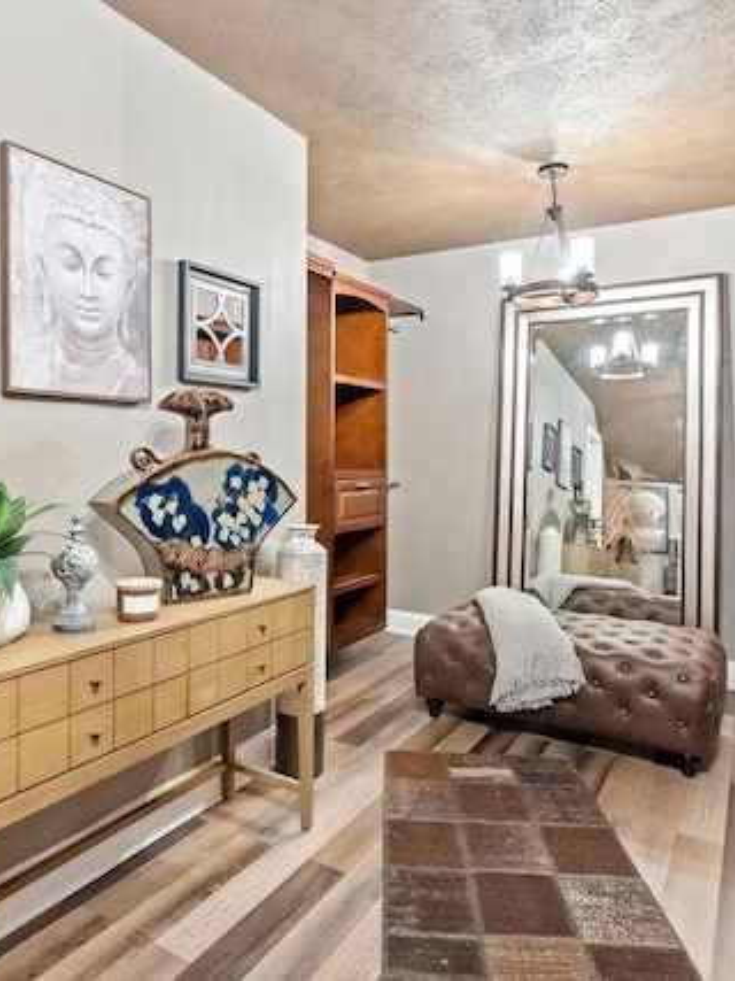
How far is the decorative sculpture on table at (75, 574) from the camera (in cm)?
161.0
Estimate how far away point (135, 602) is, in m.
1.733
